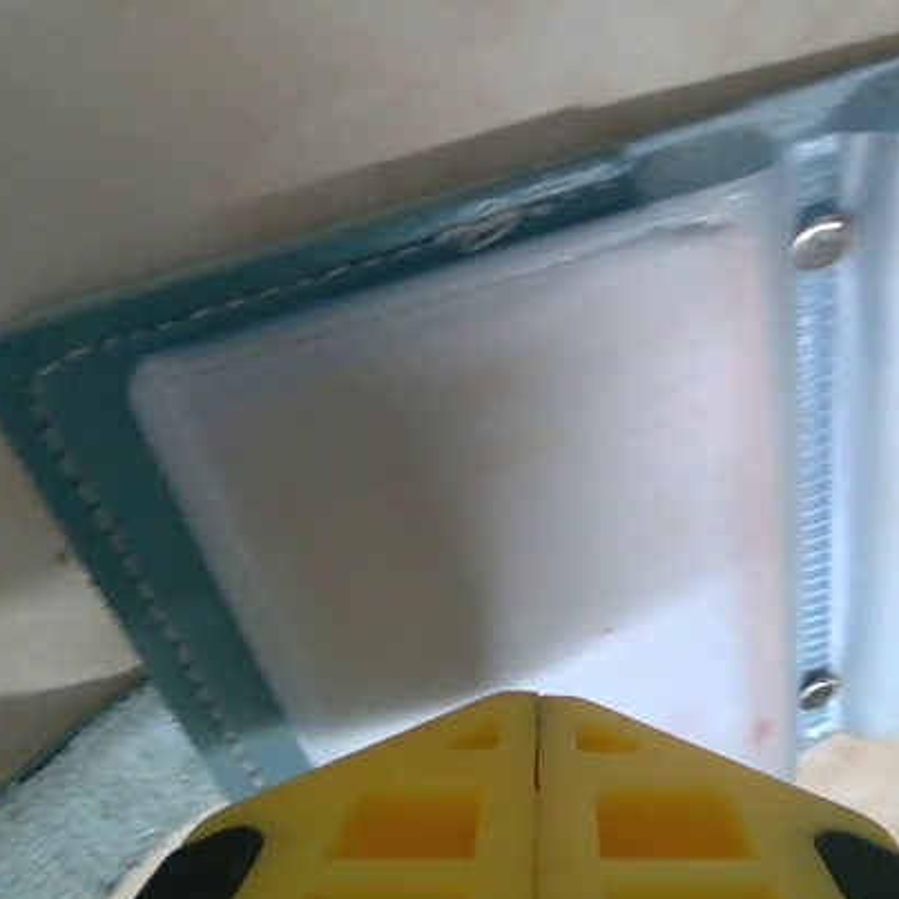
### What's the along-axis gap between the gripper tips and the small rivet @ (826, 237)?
About 1.9 cm

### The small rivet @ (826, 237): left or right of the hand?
Right

